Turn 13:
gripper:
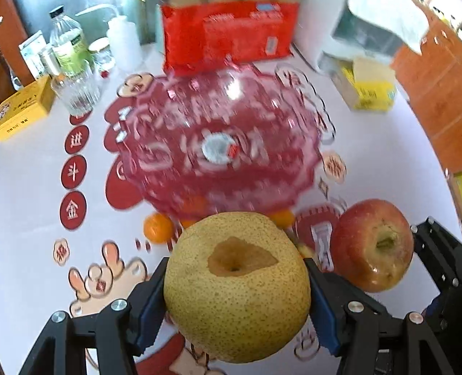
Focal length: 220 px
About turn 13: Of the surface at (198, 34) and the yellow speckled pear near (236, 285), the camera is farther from the surface at (198, 34).
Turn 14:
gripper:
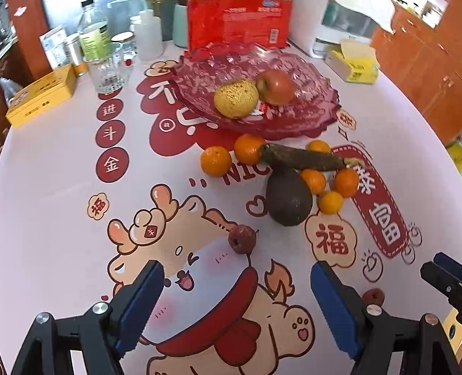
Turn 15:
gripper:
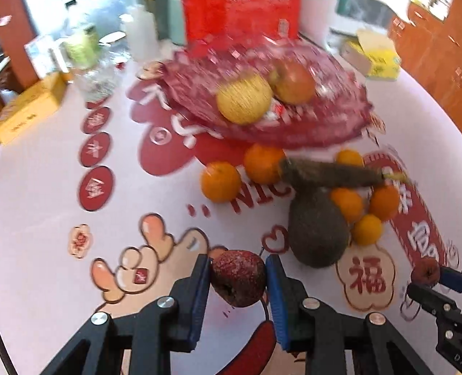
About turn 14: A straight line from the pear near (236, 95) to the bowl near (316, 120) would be 12 cm long.
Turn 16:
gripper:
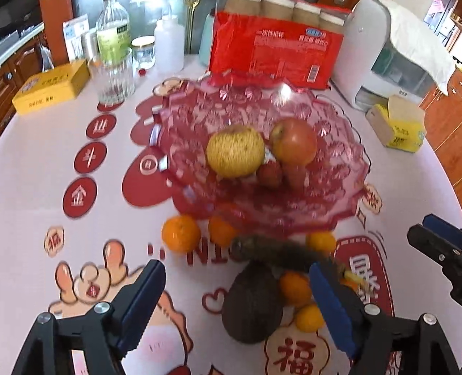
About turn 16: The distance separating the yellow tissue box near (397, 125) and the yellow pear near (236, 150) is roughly 39 cm.
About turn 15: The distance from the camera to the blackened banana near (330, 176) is 21 cm.
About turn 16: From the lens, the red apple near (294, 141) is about 27 cm away.
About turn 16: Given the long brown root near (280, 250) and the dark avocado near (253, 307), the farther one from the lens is the long brown root.
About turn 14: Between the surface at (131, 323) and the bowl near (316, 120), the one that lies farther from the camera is the bowl near (316, 120).
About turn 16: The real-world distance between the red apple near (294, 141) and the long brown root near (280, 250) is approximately 14 cm.
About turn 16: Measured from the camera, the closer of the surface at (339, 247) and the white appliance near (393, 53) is the surface at (339, 247).
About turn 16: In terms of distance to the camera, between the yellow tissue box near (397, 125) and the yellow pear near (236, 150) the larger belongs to the yellow tissue box.
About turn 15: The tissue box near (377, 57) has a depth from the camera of 37 cm.
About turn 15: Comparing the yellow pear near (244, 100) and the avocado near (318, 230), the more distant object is the yellow pear.
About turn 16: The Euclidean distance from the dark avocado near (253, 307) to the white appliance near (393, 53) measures 52 cm.
